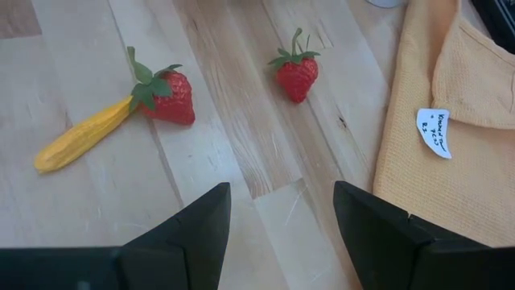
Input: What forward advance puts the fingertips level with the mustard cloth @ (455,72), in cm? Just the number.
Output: 18.7
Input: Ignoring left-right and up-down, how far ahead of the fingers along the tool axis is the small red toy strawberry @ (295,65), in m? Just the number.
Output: 0.103
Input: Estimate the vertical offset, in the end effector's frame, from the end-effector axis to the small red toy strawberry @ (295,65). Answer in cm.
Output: 4.4 up
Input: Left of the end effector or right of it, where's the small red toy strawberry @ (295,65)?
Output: right
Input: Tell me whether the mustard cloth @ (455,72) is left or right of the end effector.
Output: right
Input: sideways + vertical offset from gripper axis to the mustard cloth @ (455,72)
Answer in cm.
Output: 19.5 right, then 3.3 up
